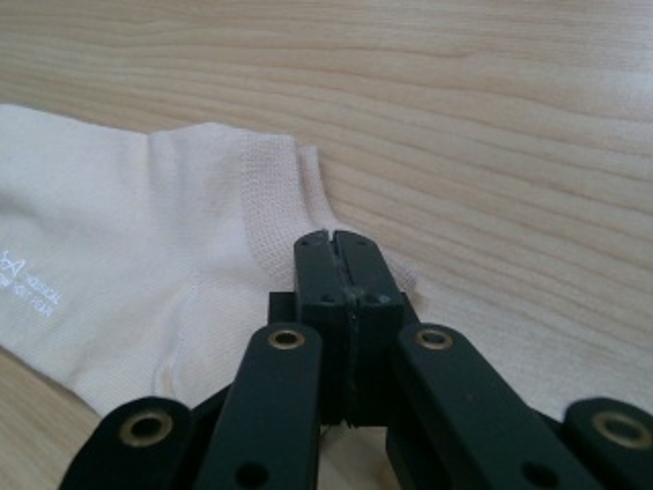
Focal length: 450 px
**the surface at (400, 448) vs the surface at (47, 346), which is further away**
the surface at (47, 346)

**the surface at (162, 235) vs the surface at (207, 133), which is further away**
the surface at (207, 133)

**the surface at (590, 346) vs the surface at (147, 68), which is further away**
the surface at (147, 68)

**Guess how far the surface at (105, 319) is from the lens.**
107 millimetres

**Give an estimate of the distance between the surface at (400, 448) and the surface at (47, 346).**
101 millimetres

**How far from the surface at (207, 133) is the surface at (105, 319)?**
69 millimetres

